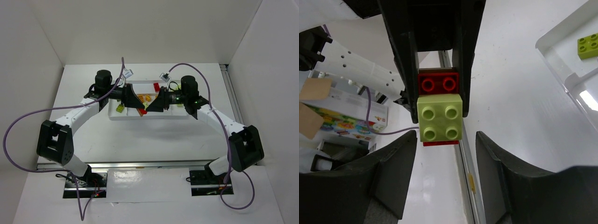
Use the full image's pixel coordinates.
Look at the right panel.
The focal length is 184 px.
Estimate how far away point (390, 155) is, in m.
0.090
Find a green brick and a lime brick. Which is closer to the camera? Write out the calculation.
Green brick: pixel (439, 117), depth ≈ 13.0 cm
Lime brick: pixel (588, 45), depth ≈ 30.2 cm
Depths: 13.0 < 30.2
Closer: green brick
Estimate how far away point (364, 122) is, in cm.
80.8
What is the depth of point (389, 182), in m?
0.087
